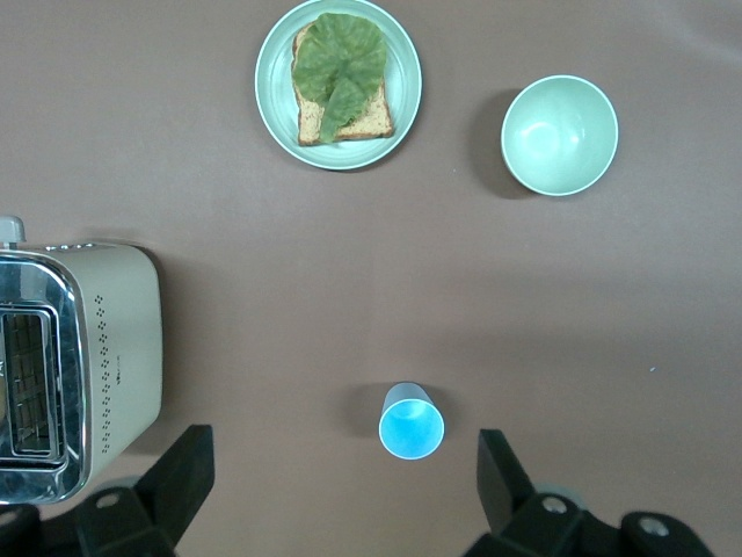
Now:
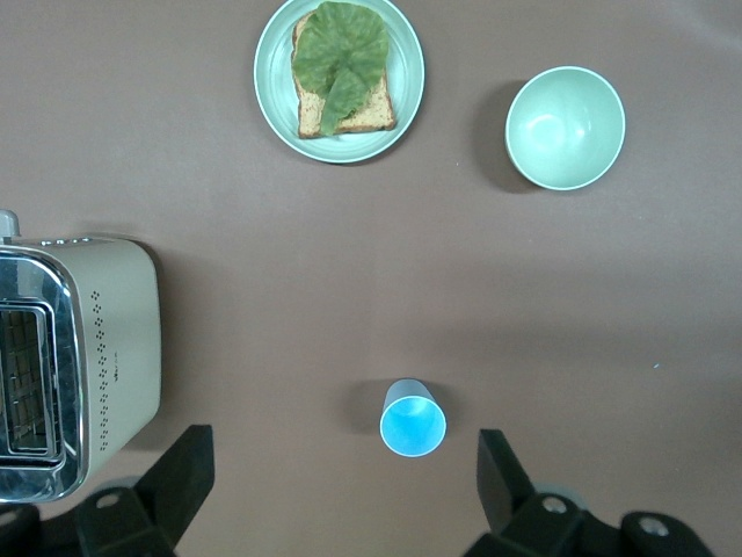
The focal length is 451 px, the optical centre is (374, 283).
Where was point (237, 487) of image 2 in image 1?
[237, 491]
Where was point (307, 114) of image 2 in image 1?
[307, 122]
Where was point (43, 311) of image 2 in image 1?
[48, 315]
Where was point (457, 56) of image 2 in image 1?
[453, 65]
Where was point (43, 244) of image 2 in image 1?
[48, 249]
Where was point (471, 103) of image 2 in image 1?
[467, 111]
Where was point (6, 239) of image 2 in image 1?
[12, 244]
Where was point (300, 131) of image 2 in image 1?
[300, 139]
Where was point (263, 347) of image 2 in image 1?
[263, 351]
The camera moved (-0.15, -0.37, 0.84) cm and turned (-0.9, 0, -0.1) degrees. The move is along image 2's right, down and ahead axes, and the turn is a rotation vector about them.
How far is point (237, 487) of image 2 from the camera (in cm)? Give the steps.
Same point in image 1: (237, 491)
Lens distortion: small
Without the rotation = (237, 491) rotated by (0.9, 0, 0.1) degrees = (238, 482)
Disparity in y = 482 - 487 = -5 px, too small to triangulate
Depth ~ 62.5 cm
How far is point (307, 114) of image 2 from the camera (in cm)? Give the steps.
Same point in image 1: (307, 122)
Lens distortion: small
Without the rotation = (307, 122) rotated by (0.9, 0, 0.1) degrees = (307, 114)
Disparity in x = 307 - 307 = 0 px, too small to triangulate
Depth ~ 53.1 cm
